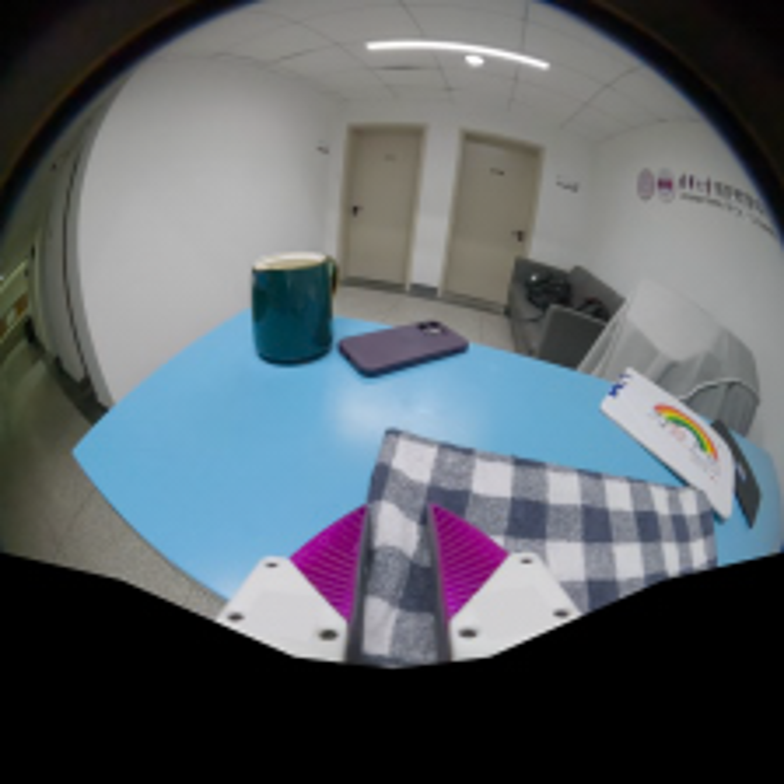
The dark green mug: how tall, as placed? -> Approximately 11.4 centimetres.
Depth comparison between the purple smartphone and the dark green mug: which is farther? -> The purple smartphone.
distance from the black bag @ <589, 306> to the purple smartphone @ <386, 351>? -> Approximately 210.6 centimetres.
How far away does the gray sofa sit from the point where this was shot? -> Approximately 149.1 centimetres.
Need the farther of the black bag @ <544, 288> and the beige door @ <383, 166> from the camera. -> The beige door.
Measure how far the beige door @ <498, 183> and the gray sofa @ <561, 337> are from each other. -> Approximately 233.9 centimetres.
